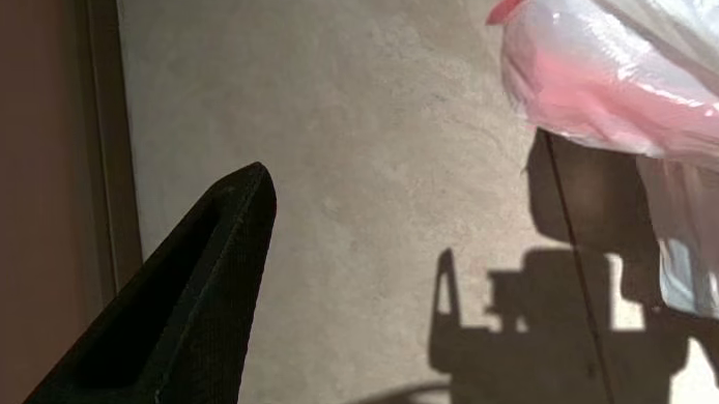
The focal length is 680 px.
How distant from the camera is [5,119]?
16.92 inches

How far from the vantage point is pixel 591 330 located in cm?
36.3

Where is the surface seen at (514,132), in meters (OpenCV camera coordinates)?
(0.093, -0.042, 0.397)

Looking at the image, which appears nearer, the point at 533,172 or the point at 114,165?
the point at 533,172

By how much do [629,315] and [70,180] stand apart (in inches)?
14.04

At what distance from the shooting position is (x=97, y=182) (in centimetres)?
48.5

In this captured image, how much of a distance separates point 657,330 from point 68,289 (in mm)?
355

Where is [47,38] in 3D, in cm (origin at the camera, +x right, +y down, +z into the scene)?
(-19.6, -10.5, 46.8)

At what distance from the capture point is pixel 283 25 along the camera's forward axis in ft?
1.544

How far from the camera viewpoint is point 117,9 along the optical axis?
0.534m

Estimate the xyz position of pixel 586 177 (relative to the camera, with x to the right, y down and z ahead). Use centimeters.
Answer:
(13.2, -1.4, 37.7)

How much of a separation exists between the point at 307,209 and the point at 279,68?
0.325 feet

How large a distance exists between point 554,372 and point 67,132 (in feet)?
1.123

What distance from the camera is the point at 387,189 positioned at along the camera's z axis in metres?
0.426

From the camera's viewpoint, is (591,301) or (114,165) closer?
(591,301)

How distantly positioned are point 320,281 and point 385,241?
0.050m

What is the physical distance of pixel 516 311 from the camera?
0.382 m

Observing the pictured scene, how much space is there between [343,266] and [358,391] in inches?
3.03

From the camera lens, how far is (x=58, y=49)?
0.475 meters

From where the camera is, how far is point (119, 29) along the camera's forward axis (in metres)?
0.531
